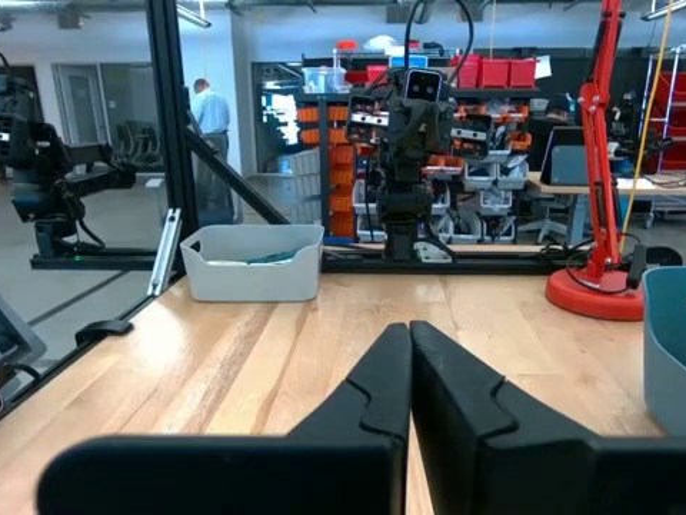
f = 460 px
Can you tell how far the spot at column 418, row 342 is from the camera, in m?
0.09

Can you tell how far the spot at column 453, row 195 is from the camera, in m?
2.43

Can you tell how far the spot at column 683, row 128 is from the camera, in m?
2.24

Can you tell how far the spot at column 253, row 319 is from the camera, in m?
0.60

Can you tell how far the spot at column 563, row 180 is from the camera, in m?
2.20

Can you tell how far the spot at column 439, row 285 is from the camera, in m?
0.71

